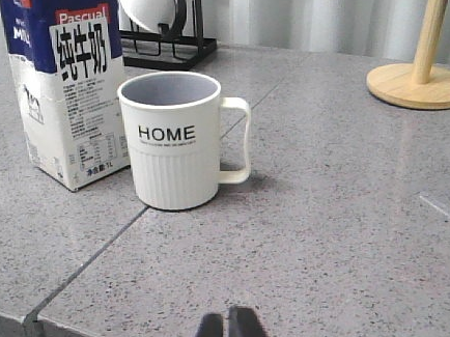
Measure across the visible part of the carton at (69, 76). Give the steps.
Actual size ≈ 9.4 cm
Edge pixels: (14, 85), (123, 69)
Size in the image = √((123 - 14)² + (85 - 69)²) = 110 px
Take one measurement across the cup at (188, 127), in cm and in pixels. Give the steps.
Actual size ≈ 11.6 cm
Edge pixels: (178, 72), (203, 203)
Size in the image = √((203 - 178)² + (203 - 72)²) = 133 px
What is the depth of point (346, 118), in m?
0.591
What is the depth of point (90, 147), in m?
0.460
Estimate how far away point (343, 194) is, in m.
0.456
